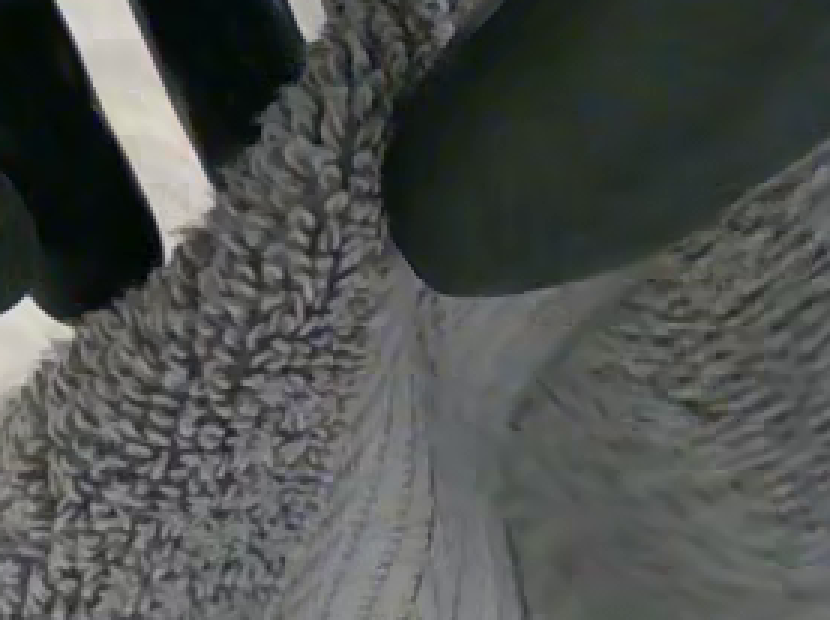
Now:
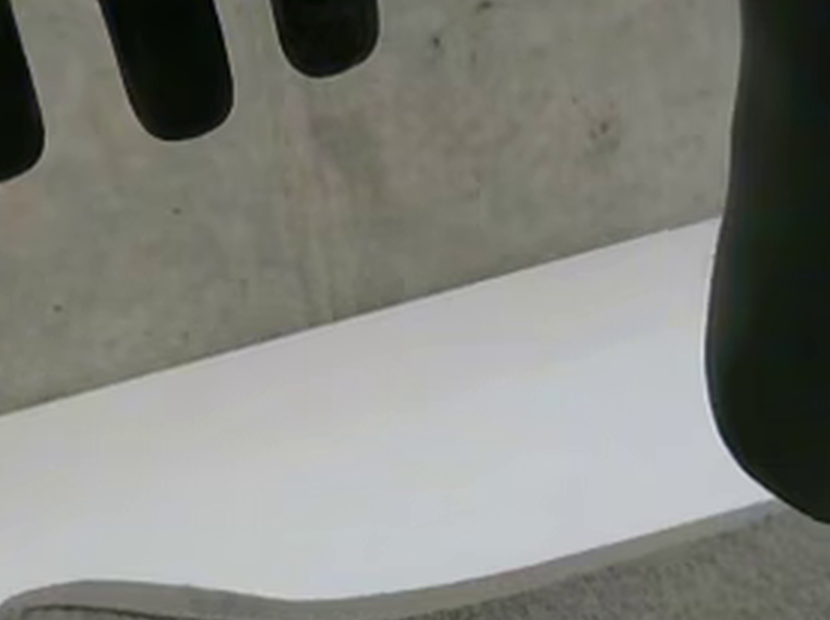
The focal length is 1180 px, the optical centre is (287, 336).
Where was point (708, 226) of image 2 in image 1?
hidden
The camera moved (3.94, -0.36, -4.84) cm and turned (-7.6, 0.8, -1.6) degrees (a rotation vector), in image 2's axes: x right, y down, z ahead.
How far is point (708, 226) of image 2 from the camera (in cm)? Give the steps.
In image 1: hidden, so can't triangulate
Depth ≈ 78.2 cm
